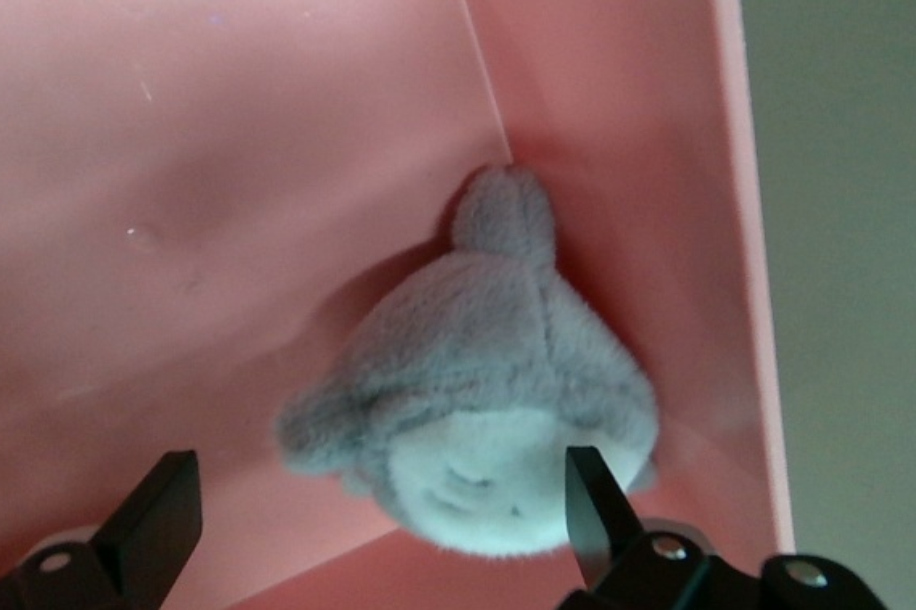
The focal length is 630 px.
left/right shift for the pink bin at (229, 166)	Left 0.044 m.
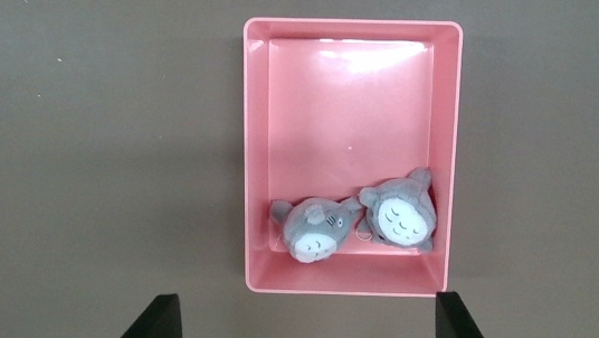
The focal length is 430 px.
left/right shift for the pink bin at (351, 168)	Right 0.035 m.
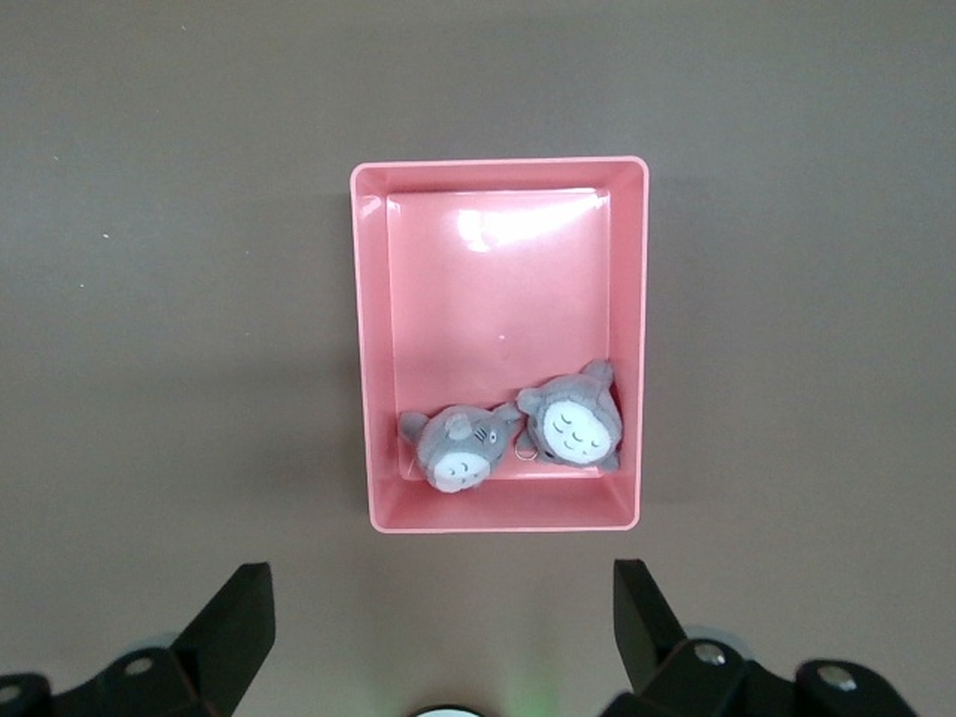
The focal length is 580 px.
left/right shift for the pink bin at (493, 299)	Right 0.027 m.
